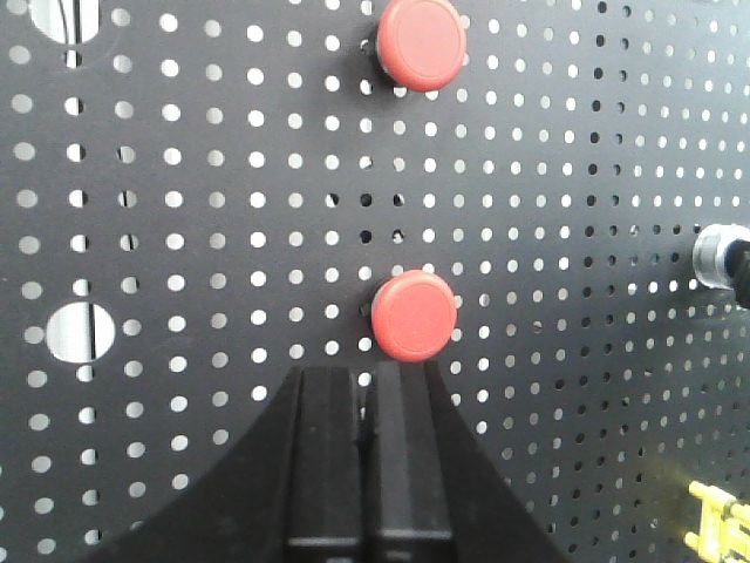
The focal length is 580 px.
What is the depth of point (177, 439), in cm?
23.1
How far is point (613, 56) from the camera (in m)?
0.29
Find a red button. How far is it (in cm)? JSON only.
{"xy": [413, 318], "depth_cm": 23.9}
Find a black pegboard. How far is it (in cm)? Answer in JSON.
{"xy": [212, 176], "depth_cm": 22.3}
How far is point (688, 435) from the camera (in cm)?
34.5
